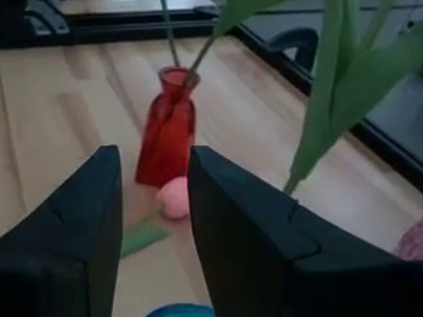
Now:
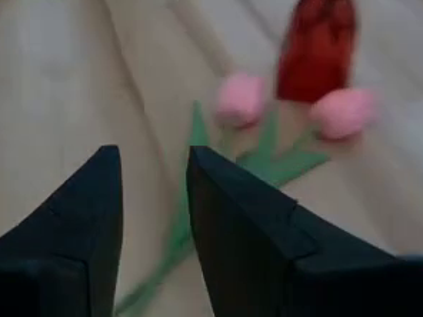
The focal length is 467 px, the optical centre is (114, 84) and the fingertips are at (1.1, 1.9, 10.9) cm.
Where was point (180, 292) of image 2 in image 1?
out of view
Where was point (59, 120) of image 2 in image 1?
out of view
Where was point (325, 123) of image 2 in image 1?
[167, 205]
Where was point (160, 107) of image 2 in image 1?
[37, 190]
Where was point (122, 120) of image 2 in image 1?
[1, 201]
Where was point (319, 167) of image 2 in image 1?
[159, 242]
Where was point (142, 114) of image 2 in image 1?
[19, 198]
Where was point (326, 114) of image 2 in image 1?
[168, 198]
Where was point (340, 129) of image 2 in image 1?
[179, 210]
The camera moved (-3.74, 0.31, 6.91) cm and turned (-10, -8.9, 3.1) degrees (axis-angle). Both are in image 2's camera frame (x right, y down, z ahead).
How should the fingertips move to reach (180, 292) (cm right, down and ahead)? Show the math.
In image 1: out of view, so can't triangulate
Depth ≈ 26.0 cm
Right of the camera = (x - centre x) · depth / focal length = (180 - 114) · 26.0 / 467 = 3.7 cm
Down from the camera = (y - centre y) · depth / focal length = (292 - 84) · 26.0 / 467 = 11.6 cm
From the fingertips = (right, down, depth) - fingertips = (3.7, 11.6, 26.0) - (1.1, 1.9, 10.9) = (2.6, 9.7, 15.1) cm
Between the fingers? no
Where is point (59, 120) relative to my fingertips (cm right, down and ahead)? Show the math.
In image 1: out of view, so can't triangulate
Depth ≈ 36.8 cm
Right of the camera = (x - centre x) · depth / focal length = (59 - 114) · 36.8 / 467 = -4.3 cm
Down from the camera = (y - centre y) · depth / focal length = (120 - 84) · 36.8 / 467 = 2.8 cm
From the fingertips = (right, down, depth) - fingertips = (-4.3, 2.8, 36.8) - (1.1, 1.9, 10.9) = (-5.4, 0.9, 25.9) cm
Between the fingers? no
